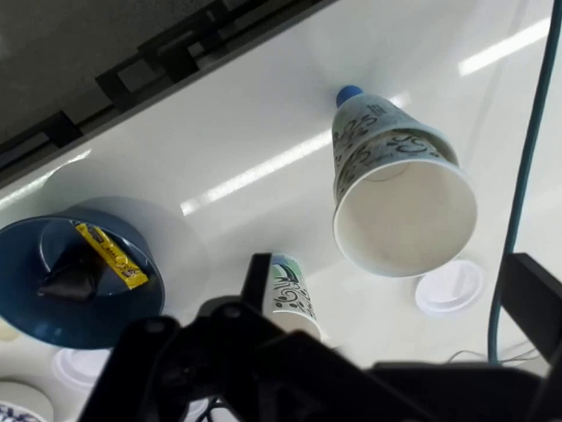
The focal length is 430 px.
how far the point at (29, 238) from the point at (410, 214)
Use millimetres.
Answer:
About 394 mm apart.
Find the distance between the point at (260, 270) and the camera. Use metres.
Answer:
It's about 0.141 m away.
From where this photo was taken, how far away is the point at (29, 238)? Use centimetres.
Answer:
The depth is 47.1 cm.
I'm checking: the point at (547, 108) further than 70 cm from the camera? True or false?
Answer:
false
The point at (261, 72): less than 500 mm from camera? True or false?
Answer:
true
